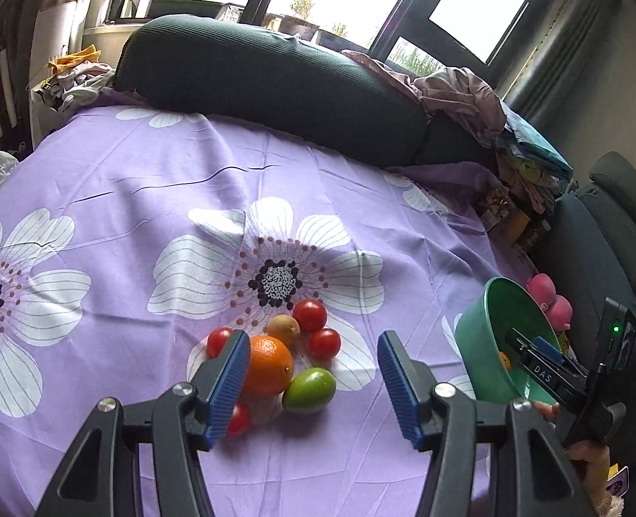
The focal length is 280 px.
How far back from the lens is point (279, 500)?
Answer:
12.5 cm
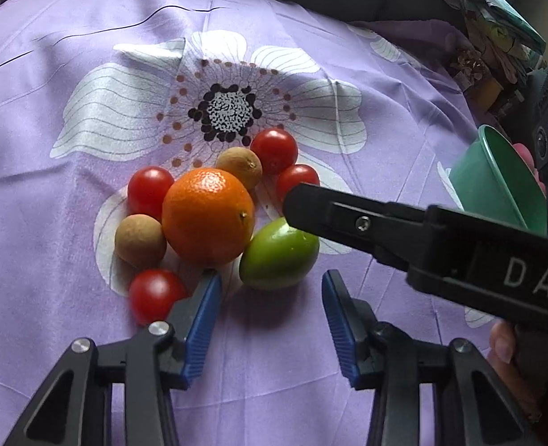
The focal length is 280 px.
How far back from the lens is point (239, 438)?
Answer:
9.0 cm
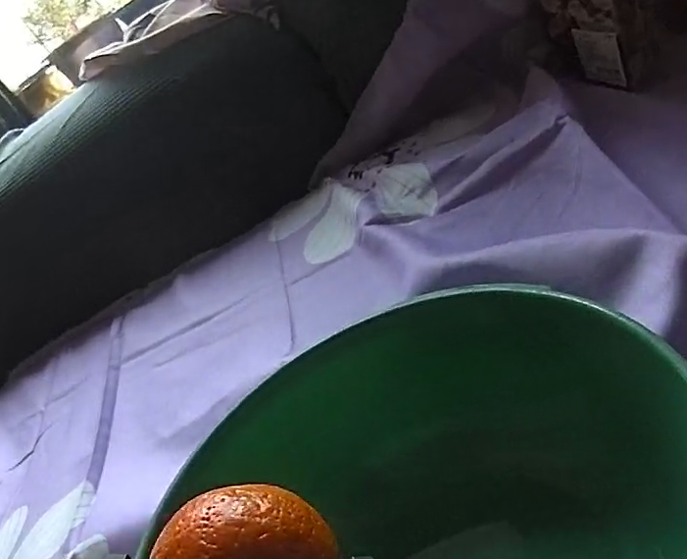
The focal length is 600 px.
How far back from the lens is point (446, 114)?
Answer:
53.0 cm
